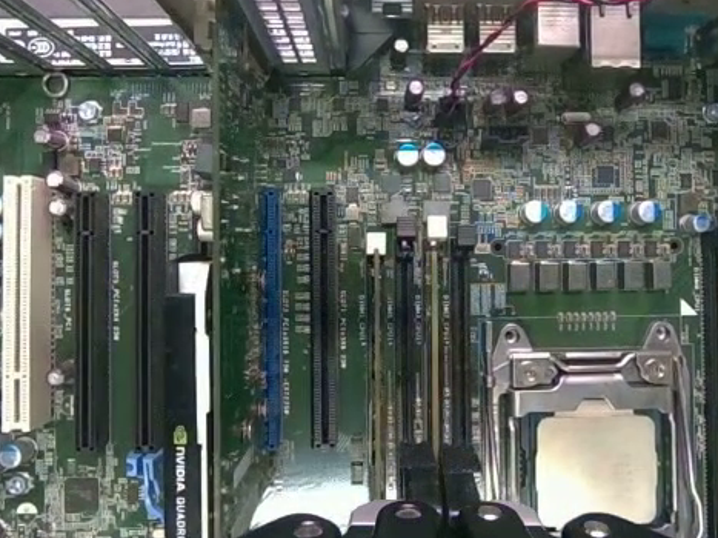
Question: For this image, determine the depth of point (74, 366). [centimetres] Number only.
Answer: 21.9

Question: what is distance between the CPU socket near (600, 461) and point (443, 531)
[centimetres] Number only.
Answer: 12.0

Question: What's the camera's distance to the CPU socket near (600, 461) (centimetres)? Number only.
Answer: 21.3

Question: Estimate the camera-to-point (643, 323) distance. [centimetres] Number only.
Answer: 21.8

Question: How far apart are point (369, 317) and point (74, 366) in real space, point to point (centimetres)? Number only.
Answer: 10.4

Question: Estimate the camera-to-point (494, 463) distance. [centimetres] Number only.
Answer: 21.9

